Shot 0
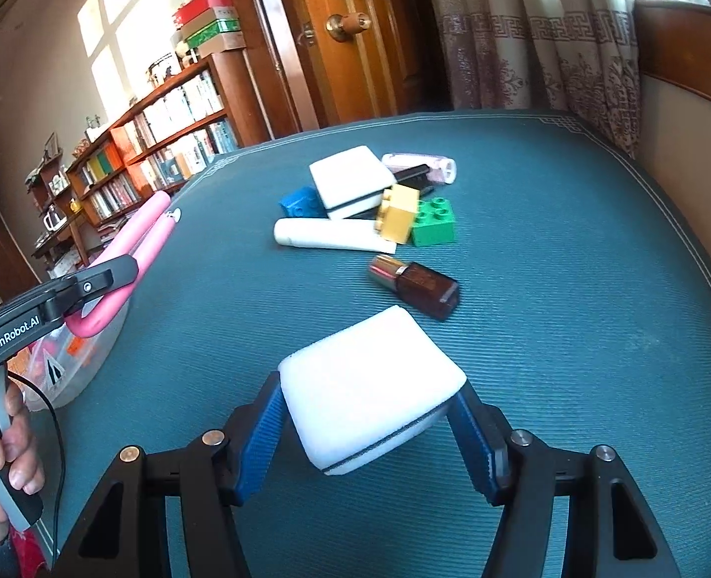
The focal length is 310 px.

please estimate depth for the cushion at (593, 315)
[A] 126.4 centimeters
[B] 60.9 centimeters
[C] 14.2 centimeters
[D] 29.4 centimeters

C

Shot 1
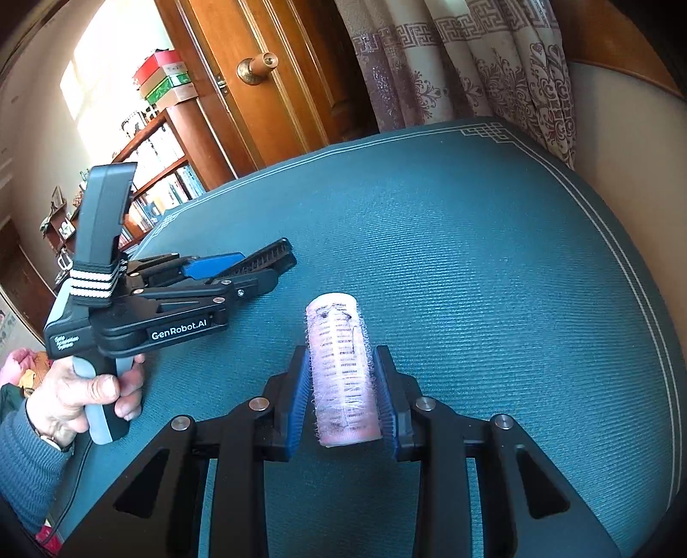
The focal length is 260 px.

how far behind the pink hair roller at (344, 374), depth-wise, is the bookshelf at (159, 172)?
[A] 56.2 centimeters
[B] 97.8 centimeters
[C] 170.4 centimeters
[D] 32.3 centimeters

B

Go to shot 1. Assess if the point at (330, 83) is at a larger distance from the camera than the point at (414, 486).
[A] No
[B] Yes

B

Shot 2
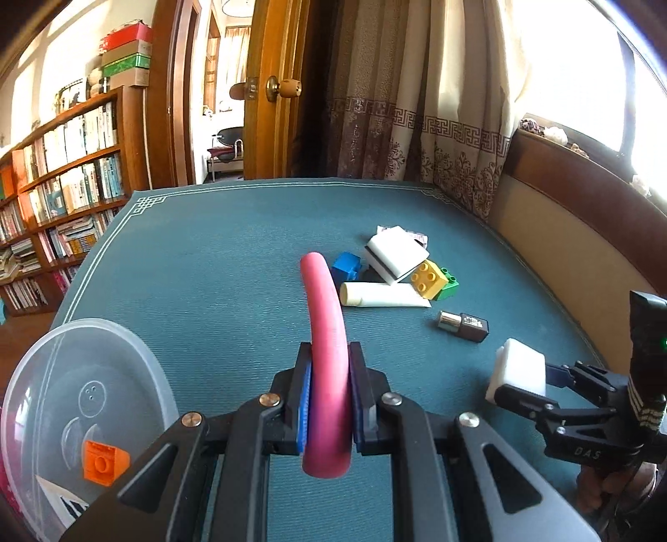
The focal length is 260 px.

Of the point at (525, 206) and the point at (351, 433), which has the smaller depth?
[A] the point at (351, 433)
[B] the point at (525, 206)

A

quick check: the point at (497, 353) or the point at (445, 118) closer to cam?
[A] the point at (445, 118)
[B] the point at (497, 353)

B

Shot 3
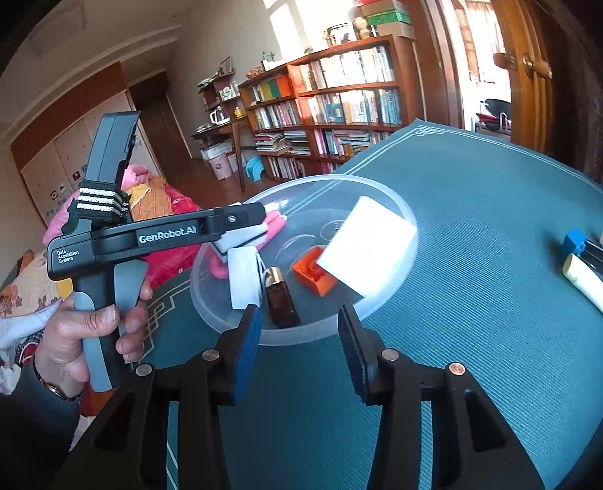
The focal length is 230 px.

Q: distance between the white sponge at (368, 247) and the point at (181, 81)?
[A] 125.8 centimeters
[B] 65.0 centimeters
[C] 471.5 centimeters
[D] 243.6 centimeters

C

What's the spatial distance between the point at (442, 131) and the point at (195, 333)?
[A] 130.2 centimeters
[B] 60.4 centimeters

B

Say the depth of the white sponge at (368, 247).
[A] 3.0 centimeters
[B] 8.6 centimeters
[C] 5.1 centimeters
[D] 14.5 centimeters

D

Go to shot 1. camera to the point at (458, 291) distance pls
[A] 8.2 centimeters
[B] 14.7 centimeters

B

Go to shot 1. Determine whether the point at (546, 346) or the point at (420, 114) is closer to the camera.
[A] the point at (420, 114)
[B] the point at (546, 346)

B

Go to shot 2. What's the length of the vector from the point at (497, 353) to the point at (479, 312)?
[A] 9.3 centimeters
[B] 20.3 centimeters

A

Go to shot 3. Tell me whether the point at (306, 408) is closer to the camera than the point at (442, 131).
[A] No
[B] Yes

B

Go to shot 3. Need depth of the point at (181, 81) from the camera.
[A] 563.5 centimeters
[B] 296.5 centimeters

B

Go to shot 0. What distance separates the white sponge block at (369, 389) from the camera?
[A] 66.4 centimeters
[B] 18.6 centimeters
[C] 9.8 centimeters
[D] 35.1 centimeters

C

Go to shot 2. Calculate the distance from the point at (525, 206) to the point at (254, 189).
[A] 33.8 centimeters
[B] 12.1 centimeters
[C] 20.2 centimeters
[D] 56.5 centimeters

D

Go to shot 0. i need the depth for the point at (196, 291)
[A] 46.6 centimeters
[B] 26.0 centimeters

B

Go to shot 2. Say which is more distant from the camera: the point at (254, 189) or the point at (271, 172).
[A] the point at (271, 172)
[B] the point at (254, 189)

A

